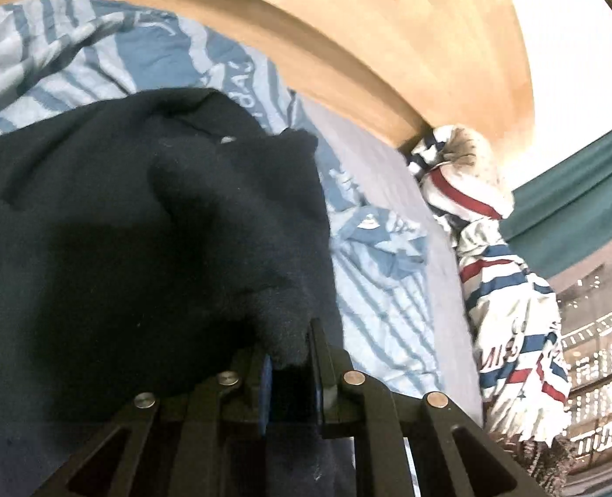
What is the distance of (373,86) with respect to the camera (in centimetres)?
41.7

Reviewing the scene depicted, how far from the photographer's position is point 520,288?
1.707ft

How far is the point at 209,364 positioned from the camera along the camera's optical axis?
0.116 meters

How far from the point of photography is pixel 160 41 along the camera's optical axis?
7.46 inches

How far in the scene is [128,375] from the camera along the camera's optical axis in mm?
102

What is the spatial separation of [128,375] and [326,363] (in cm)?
9.9

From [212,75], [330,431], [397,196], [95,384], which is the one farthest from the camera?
[397,196]

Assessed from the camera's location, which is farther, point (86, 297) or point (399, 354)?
point (399, 354)

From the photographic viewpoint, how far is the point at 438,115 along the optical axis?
500mm

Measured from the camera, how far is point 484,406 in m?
0.470

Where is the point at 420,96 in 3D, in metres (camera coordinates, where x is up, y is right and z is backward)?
(0.300, 0.230, -0.440)

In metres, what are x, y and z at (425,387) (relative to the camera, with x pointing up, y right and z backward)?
(-0.195, 0.173, -0.322)

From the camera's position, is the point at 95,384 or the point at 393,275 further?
the point at 393,275

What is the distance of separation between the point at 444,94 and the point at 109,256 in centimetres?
60.0

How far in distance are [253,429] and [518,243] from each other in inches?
46.85

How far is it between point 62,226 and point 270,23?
1.120 feet

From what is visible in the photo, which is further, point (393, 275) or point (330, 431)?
point (393, 275)

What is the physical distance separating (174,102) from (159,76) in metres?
0.064

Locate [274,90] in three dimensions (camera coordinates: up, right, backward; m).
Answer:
(0.205, -0.037, -0.305)

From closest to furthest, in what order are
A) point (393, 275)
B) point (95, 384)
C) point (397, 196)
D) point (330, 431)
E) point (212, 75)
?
point (330, 431), point (95, 384), point (212, 75), point (393, 275), point (397, 196)

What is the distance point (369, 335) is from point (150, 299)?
232 millimetres

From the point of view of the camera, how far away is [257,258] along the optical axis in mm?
113

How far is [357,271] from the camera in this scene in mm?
306
